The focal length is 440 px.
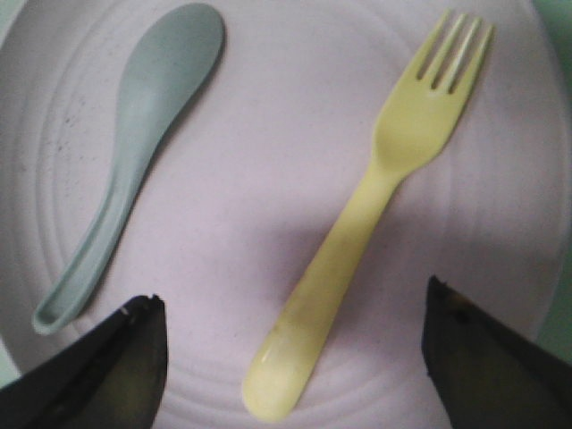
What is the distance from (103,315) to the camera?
19.3 cm

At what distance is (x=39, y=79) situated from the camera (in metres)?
0.187

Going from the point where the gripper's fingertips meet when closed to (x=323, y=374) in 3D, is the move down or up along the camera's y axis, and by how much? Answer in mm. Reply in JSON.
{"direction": "down", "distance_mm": 33}

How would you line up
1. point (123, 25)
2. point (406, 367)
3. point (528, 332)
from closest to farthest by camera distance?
point (528, 332)
point (406, 367)
point (123, 25)

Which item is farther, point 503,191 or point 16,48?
point 16,48

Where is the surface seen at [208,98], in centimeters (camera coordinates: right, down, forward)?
(-3.0, -4.3, 18.1)

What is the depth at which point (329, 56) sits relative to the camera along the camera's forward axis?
0.549 ft

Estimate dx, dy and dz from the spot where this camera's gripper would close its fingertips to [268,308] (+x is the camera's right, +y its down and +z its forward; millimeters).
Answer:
(-9, 9, 57)

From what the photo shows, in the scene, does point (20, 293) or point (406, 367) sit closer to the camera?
point (406, 367)

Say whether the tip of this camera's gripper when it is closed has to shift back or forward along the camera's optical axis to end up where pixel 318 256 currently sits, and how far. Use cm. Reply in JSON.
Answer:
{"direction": "forward", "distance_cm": 4.5}

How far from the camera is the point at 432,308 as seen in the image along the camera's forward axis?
0.109m

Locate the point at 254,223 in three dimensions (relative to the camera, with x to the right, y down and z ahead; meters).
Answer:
(-0.012, 0.008, 0.175)

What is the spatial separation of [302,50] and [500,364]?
130mm

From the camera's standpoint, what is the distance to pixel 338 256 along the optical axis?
0.158 metres

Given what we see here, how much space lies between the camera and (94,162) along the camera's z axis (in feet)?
0.632

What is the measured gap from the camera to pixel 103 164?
0.627 feet

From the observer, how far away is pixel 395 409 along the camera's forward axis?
6.34 inches

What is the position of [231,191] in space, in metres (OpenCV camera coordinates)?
(-0.021, -0.005, 0.178)

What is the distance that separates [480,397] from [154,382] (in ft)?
0.240

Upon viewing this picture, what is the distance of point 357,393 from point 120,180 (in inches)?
4.94

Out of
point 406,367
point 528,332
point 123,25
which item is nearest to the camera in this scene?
point 528,332

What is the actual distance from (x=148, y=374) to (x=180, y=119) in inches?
4.33

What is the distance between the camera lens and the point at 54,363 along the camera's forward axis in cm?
8.1

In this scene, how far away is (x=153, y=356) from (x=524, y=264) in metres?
0.109

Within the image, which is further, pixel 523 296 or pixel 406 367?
pixel 406 367

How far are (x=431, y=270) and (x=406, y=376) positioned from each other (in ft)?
0.130

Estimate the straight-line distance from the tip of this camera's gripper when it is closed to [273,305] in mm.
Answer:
58
